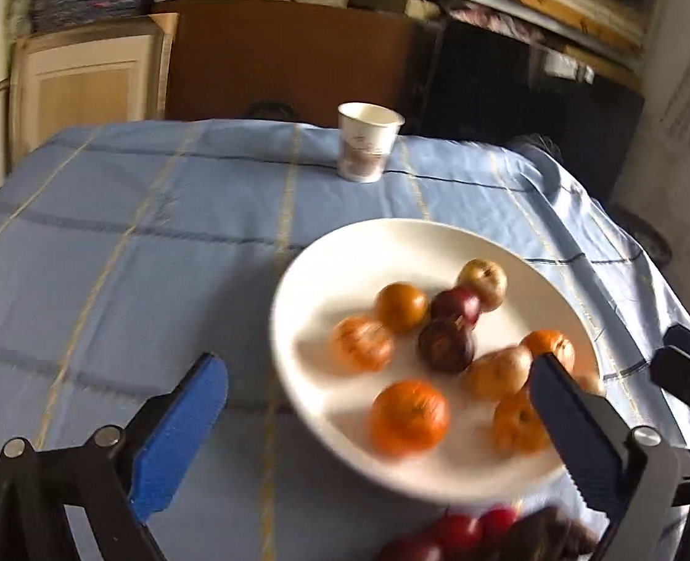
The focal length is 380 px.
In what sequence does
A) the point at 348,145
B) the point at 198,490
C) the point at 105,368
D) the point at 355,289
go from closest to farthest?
the point at 198,490
the point at 105,368
the point at 355,289
the point at 348,145

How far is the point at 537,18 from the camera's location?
99.3cm

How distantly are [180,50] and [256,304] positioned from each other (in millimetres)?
1105

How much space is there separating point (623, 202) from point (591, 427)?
5.789 ft

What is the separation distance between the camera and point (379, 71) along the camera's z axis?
109.2 cm

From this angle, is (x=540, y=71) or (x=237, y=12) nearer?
(x=237, y=12)

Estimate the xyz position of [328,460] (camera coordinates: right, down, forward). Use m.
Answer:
(-0.011, 0.109, 0.213)

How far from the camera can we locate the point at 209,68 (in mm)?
1022

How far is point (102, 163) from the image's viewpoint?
397mm

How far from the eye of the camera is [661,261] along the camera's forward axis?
1.084 m

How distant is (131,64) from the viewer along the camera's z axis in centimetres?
91.1

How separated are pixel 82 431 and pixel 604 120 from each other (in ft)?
5.505

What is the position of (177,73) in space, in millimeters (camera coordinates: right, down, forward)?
(-559, -650, 1009)

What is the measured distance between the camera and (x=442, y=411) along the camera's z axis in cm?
20.1

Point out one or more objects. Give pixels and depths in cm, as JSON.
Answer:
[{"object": "paper cup", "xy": [367, 149], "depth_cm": 42.1}, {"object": "white plate", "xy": [321, 272], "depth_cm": 29.3}]

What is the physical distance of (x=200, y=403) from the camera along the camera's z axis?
0.314 ft

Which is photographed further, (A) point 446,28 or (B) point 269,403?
(A) point 446,28

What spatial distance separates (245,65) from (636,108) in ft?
4.971
